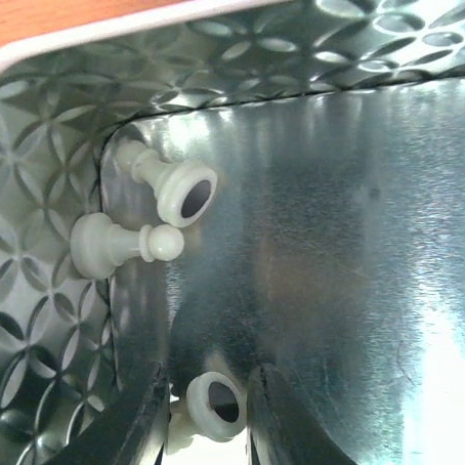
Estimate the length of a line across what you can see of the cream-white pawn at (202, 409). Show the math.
Actual size: about 1.4 cm
Endpoints: (195, 377), (209, 438)
Size in pixels = sqrt((209 - 195)^2 + (438 - 377)^2) = 63 px
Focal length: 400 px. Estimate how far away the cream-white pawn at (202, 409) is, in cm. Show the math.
Distance from the camera = focal length * actual size / size in pixels = 400 * 1.4 / 63 = 8.9 cm
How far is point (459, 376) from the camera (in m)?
0.089
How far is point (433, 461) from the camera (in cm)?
9.1
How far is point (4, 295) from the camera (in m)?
0.067
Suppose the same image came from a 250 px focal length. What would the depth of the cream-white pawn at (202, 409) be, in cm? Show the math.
Distance from the camera = focal length * actual size / size in pixels = 250 * 1.4 / 63 = 5.6 cm
